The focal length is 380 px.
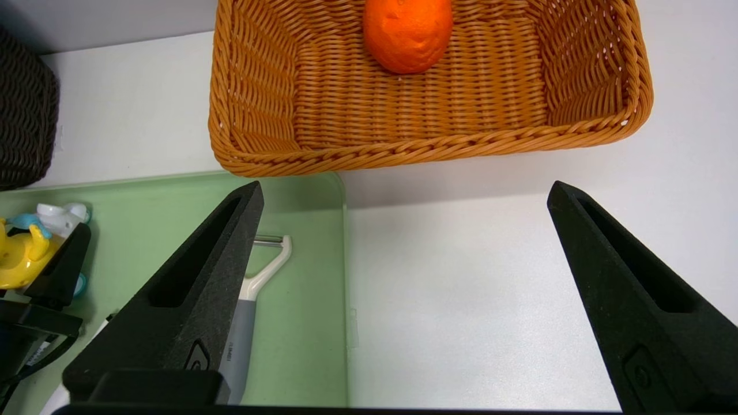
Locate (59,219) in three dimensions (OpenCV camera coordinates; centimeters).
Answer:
(-27.7, 0.9, 32.8)

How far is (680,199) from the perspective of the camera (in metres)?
0.30

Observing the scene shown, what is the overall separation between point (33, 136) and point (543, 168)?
0.49 metres

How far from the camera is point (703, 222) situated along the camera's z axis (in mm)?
291

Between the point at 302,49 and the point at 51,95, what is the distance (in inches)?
11.04

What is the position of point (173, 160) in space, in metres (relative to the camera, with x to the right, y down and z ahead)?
(-0.199, -0.050, 0.373)

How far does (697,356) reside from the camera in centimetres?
6.2

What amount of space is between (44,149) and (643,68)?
0.53 meters

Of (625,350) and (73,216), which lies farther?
(73,216)

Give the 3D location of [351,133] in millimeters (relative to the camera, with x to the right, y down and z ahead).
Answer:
(-19, -68, 334)

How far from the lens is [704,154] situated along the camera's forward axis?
30.4 cm

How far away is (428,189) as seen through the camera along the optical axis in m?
0.33

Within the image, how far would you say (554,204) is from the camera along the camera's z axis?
11.4 cm

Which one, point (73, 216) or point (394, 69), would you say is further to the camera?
point (73, 216)

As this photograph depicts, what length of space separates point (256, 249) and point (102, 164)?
20.1cm

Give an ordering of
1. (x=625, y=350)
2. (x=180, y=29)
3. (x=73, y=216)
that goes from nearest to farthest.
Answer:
(x=625, y=350), (x=73, y=216), (x=180, y=29)

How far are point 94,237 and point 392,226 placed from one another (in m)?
0.29

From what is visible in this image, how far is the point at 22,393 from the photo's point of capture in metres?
0.33

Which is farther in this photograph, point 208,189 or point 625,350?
point 208,189

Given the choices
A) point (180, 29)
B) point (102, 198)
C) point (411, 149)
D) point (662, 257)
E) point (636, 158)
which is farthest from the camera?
point (180, 29)

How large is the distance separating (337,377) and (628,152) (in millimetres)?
306

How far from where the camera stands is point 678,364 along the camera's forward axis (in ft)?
0.21

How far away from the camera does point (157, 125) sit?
15.30 inches
